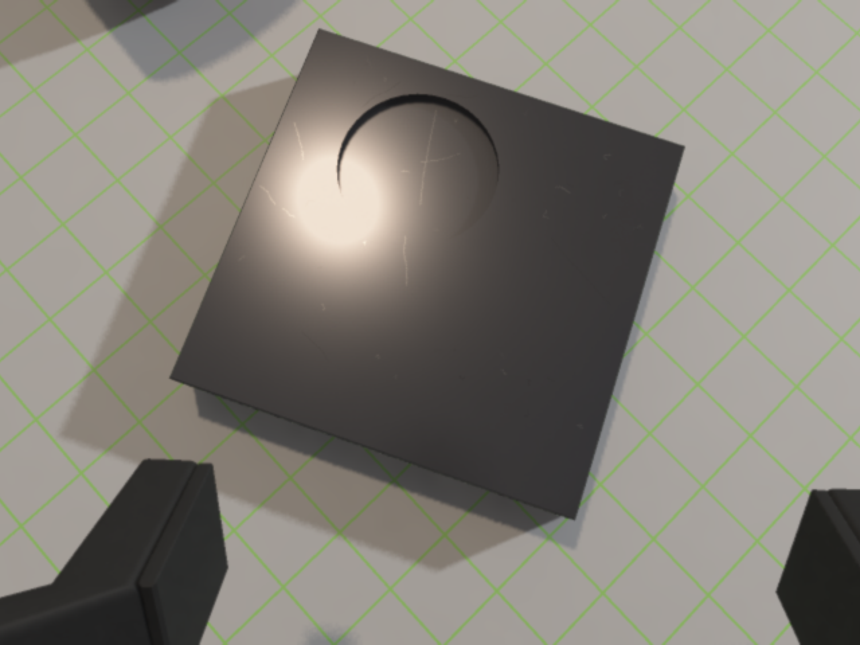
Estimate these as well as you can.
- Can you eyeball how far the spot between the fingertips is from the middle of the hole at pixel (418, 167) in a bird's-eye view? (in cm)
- 9 centimetres.
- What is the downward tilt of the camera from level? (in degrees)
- 78°.
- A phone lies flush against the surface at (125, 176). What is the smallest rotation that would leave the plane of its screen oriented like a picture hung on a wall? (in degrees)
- 90°.
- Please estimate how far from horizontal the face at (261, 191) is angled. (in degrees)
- 0°.
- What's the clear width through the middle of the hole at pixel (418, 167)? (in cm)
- 4 centimetres.
